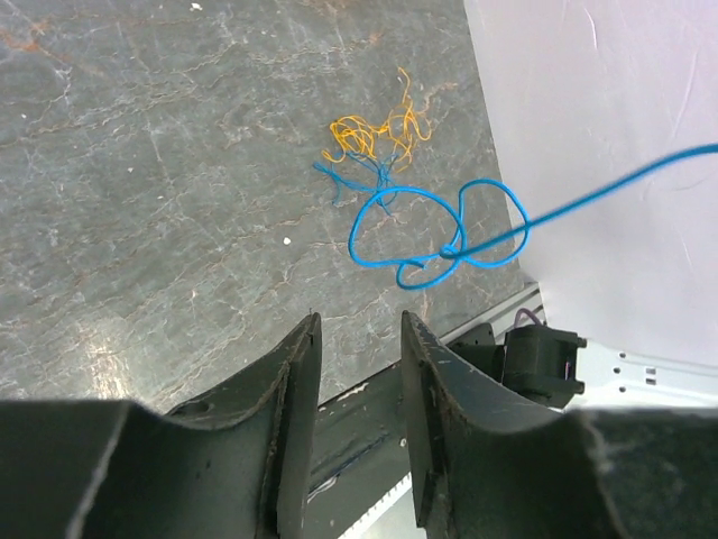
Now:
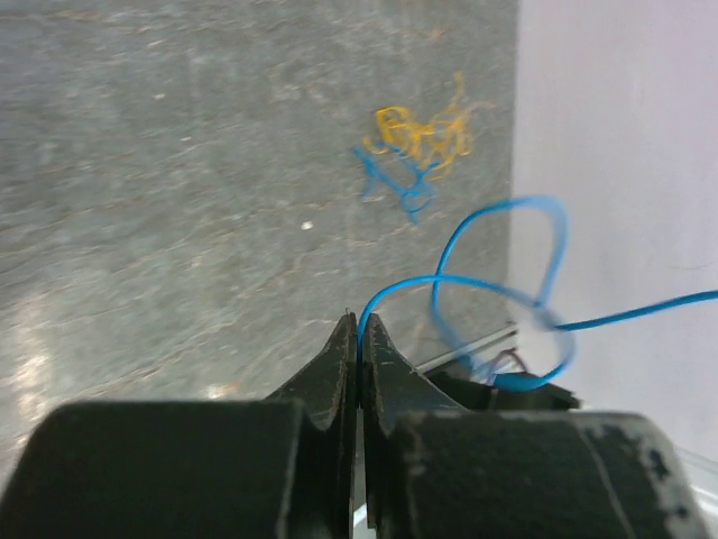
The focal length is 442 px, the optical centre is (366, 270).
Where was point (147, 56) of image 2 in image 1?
[113, 141]
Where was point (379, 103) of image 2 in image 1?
[331, 117]
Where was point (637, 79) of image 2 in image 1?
[589, 18]
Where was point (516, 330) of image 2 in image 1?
[537, 289]
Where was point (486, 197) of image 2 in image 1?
[468, 171]
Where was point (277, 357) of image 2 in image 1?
hidden
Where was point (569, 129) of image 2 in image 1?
[537, 85]
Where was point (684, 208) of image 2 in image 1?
[667, 129]
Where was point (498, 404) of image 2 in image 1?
[508, 360]
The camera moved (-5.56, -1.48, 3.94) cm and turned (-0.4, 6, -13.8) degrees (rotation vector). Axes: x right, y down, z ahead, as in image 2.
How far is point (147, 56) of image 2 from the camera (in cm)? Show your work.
Match in image 1: (113, 141)
Lens distortion: small
Corrected for the turn = (113, 141) rotated by (0.4, -6, 13.8) degrees = (89, 63)
Disparity in x = 89 - 147 = -58 px
Pixels from centre = 89 - 366 = -277 px
Depth = (focal length × move right - pixels from centre × move ahead) / disparity = (442 × (-5.56) - (-277) × 3.94) / (-58) = (-2457.52 - (-1091.38)) / (-58) = -1366.14 / (-58) = 23.6 cm
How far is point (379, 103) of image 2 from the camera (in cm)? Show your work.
Match in image 1: (331, 117)
Lens distortion: small
Corrected for the turn = (331, 117) rotated by (0.4, -6, 13.8) degrees = (323, 103)
Disparity in x = 323 - 379 = -56 px
Pixels from centre = 323 - 366 = -43 px
Depth = (focal length × move right - pixels from centre × move ahead) / disparity = (442 × (-5.56) - (-43) × 3.94) / (-56) = (-2457.52 - (-169.42)) / (-56) = -2288.1 / (-56) = 40.9 cm
